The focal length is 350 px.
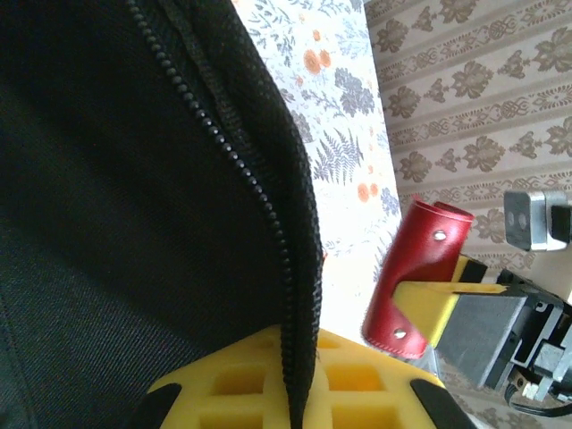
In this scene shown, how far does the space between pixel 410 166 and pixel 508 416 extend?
54.7 cm

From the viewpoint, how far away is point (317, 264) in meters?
0.063

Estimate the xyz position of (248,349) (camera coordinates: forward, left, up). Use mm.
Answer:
(77, 9, -30)

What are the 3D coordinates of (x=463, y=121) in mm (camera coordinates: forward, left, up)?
(671, -338, 181)

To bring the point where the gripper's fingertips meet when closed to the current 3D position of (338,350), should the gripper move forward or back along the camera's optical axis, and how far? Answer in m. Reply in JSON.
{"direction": "back", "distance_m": 0.019}

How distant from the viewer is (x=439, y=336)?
0.202 metres

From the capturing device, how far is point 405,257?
226 millimetres

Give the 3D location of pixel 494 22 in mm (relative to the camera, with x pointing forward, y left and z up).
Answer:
(606, -362, 338)

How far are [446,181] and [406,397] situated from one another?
728 millimetres

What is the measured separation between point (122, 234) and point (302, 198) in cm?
10.2

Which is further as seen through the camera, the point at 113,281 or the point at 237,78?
the point at 113,281

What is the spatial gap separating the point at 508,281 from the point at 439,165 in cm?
52.6

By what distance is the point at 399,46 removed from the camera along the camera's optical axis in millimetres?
726

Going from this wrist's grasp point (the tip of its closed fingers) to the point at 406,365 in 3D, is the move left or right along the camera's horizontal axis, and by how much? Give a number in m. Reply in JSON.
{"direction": "right", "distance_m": 0.021}

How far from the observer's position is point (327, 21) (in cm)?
60.0

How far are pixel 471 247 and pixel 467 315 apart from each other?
573 mm

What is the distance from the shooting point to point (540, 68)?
1.888 ft

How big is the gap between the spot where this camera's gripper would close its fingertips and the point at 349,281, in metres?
0.496

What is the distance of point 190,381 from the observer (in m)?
0.065

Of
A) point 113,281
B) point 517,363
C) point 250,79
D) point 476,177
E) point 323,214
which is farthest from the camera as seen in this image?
point 476,177

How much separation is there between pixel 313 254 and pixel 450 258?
0.187m

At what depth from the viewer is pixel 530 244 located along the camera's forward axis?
22.3 centimetres

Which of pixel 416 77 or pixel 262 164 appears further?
pixel 416 77

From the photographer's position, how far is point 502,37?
60.2cm

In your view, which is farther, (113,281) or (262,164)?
(113,281)

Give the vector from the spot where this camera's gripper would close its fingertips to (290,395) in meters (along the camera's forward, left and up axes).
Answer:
(-0.033, 0.002, 0.003)

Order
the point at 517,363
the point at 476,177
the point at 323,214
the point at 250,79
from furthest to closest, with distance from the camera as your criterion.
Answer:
the point at 476,177 > the point at 323,214 > the point at 517,363 > the point at 250,79
